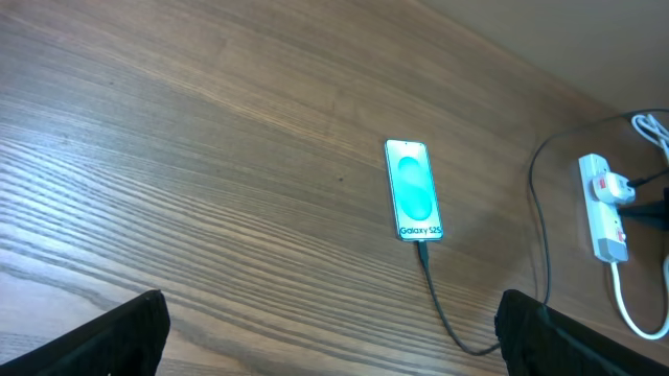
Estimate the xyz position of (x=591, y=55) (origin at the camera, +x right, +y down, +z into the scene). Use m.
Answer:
(0.520, -0.270, 0.680)

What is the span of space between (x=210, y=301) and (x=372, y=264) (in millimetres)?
187

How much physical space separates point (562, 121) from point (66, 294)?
838 mm

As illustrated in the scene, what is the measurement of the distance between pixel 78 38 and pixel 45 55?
3.9cm

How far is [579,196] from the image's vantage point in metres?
0.624

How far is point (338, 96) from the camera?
481mm

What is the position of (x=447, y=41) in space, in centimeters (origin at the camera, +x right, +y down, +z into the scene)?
(20.9, -27.4, 62.6)

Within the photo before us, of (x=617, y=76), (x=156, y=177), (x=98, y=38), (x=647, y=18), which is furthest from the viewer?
(x=617, y=76)

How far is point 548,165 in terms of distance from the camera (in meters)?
0.618

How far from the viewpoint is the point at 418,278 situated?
43.1 cm

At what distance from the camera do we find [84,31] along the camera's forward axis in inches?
14.62

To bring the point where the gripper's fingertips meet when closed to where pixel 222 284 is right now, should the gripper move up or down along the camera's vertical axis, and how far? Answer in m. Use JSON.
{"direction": "down", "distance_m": 0.063}

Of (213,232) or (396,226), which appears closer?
(213,232)

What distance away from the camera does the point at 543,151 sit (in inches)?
24.64

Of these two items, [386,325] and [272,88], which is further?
[272,88]

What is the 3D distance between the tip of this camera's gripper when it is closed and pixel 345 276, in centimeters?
30.7

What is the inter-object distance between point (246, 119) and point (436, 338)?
35.5cm

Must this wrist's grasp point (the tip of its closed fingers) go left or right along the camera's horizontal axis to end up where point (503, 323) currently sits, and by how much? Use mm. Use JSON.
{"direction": "right", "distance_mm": 47}

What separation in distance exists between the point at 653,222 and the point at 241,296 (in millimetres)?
821

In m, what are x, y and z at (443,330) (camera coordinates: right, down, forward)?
(0.135, 0.177, 0.420)

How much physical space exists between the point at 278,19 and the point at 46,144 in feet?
1.071

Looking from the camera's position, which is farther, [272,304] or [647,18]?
[647,18]

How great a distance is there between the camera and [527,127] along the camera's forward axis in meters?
0.632

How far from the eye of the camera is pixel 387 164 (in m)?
0.473

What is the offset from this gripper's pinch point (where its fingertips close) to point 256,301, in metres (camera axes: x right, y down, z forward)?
(-0.080, 0.082, 0.253)

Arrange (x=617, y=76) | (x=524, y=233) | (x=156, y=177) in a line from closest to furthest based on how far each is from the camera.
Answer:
1. (x=156, y=177)
2. (x=524, y=233)
3. (x=617, y=76)

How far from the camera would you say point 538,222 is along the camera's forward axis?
0.555m
